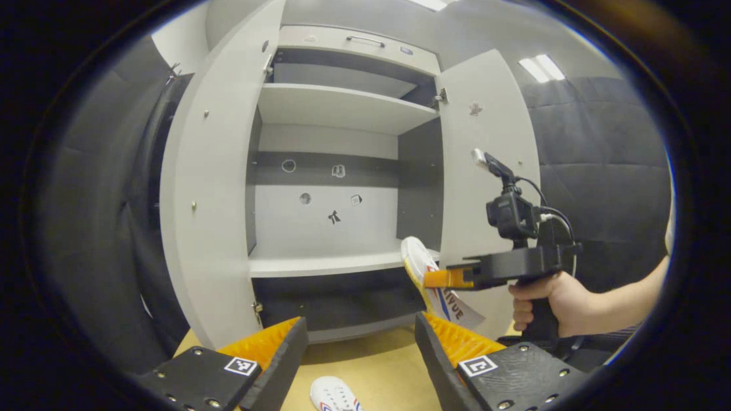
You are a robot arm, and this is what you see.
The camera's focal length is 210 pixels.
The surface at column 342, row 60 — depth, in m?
0.480 metres
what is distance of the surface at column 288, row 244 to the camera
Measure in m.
0.638 metres
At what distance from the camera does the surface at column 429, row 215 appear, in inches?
23.5 inches
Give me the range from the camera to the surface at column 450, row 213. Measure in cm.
51.2 centimetres
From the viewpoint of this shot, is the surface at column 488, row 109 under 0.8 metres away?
Yes
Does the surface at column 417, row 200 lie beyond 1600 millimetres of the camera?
No
